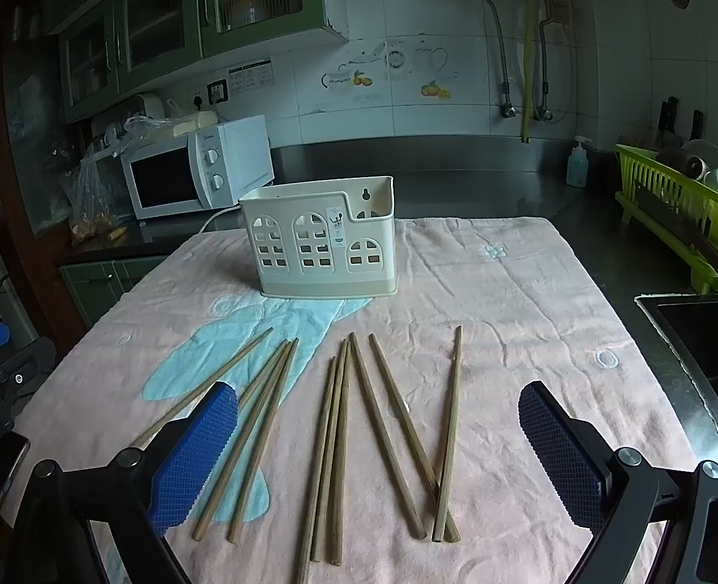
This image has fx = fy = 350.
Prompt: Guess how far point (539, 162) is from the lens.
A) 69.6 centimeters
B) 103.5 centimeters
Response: B) 103.5 centimeters

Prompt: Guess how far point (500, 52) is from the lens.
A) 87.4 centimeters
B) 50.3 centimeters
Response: A) 87.4 centimeters

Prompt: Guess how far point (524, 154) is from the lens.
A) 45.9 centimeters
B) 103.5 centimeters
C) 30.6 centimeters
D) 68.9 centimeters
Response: B) 103.5 centimeters

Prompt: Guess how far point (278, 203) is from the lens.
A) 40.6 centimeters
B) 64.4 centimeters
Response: A) 40.6 centimeters

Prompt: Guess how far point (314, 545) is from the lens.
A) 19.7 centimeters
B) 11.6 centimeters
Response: A) 19.7 centimeters

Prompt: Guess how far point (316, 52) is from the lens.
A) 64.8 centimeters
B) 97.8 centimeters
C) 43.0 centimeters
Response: B) 97.8 centimeters

